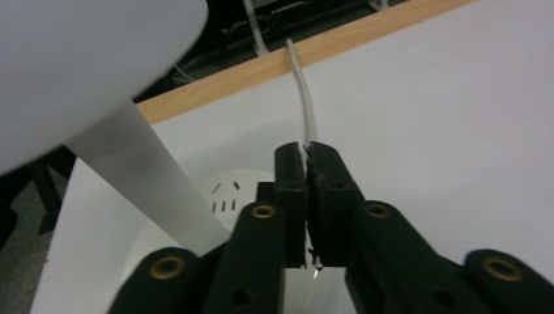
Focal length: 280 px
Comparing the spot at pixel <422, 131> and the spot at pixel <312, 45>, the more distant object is the spot at pixel <312, 45>.
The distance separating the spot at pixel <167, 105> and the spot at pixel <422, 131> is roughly 28.4 cm.
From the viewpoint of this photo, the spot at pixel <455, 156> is 19.3 cm away.
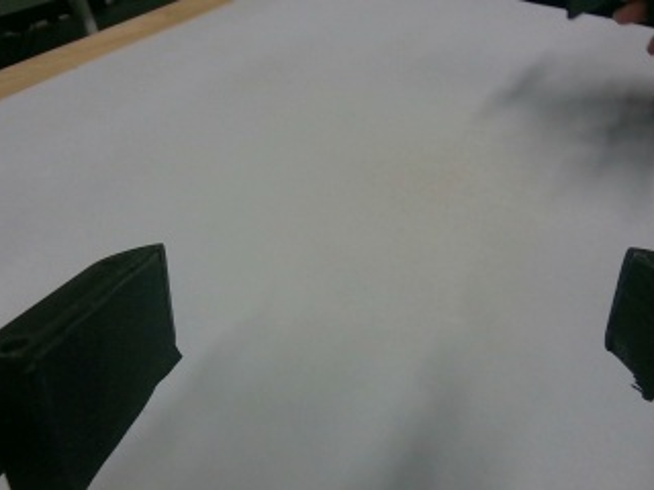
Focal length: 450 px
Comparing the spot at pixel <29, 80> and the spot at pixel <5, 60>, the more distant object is the spot at pixel <5, 60>.
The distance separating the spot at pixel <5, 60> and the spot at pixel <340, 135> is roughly 171.2 cm.
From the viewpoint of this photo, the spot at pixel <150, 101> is 36.9 cm away.
